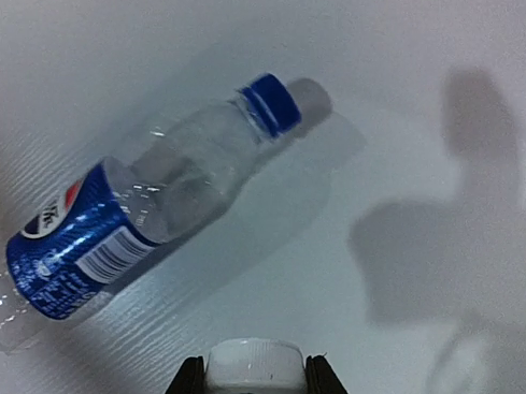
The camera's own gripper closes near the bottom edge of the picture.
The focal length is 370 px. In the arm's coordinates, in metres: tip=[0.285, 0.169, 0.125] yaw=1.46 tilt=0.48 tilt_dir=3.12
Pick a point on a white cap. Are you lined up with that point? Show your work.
White cap: at (254, 375)
Where the gripper would land: (254, 375)
Error right in the picture ≈ 0.000 m
Error up in the picture ≈ 0.006 m
Picture right, in the arm's axes = (cos(yaw), sin(yaw)) = (cos(1.46), sin(1.46)) = (0.111, 0.994)
Picture up, in the arm's axes = (-sin(yaw), cos(yaw)) = (-0.994, 0.111)
Move = error right * picture right + error up * picture up = 0.000 * (0.111, 0.994) + 0.006 * (-0.994, 0.111) = (-0.006, 0.001) m
Target = tip + move = (0.285, 0.169) + (-0.006, 0.001) = (0.279, 0.170) m
Distance to move = sqrt((-0.006)^2 + 0.001^2) = 0.006 m
Lined up (within 0.02 m)? 0.006 < 0.02, so yes
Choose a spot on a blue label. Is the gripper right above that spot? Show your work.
Blue label: at (82, 242)
Where the gripper would land: (254, 375)
Error right in the picture ≈ -0.082 m
Error up in the picture ≈ 0.031 m
Picture right, in the arm's axes = (cos(yaw), sin(yaw)) = (cos(1.46), sin(1.46)) = (0.111, 0.994)
Picture up, in the arm's axes = (-sin(yaw), cos(yaw)) = (-0.994, 0.111)
Move = error right * picture right + error up * picture up = -0.082 * (0.111, 0.994) + 0.031 * (-0.994, 0.111) = (-0.040, -0.078) m
Target = tip + move = (0.285, 0.169) + (-0.040, -0.078) = (0.245, 0.091) m
Distance to move = sqrt((-0.040)^2 + (-0.078)^2) = 0.088 m
Lined up (within 0.02 m)? 0.088 >= 0.02, so no
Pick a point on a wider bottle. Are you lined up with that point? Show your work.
Wider bottle: at (125, 209)
Where the gripper would land: (254, 375)
Error right in the picture ≈ -0.058 m
Error up in the picture ≈ 0.046 m
Picture right, in the arm's axes = (cos(yaw), sin(yaw)) = (cos(1.46), sin(1.46)) = (0.111, 0.994)
Picture up, in the arm's axes = (-sin(yaw), cos(yaw)) = (-0.994, 0.111)
Move = error right * picture right + error up * picture up = -0.058 * (0.111, 0.994) + 0.046 * (-0.994, 0.111) = (-0.052, -0.053) m
Target = tip + move = (0.285, 0.169) + (-0.052, -0.053) = (0.233, 0.116) m
Distance to move = sqrt((-0.052)^2 + (-0.053)^2) = 0.074 m
Lined up (within 0.02 m)? 0.074 >= 0.02, so no
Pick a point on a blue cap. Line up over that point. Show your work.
Blue cap: at (266, 93)
Where the gripper would land: (254, 375)
Error right in the picture ≈ 0.005 m
Error up in the picture ≈ 0.100 m
Picture right, in the arm's axes = (cos(yaw), sin(yaw)) = (cos(1.46), sin(1.46)) = (0.111, 0.994)
Picture up, in the arm's axes = (-sin(yaw), cos(yaw)) = (-0.994, 0.111)
Move = error right * picture right + error up * picture up = 0.005 * (0.111, 0.994) + 0.100 * (-0.994, 0.111) = (-0.099, 0.016) m
Target = tip + move = (0.285, 0.169) + (-0.099, 0.016) = (0.186, 0.185) m
Distance to move = sqrt((-0.099)^2 + 0.016^2) = 0.100 m
Already lined up (within 0.02 m)? 0.100 >= 0.02, so no
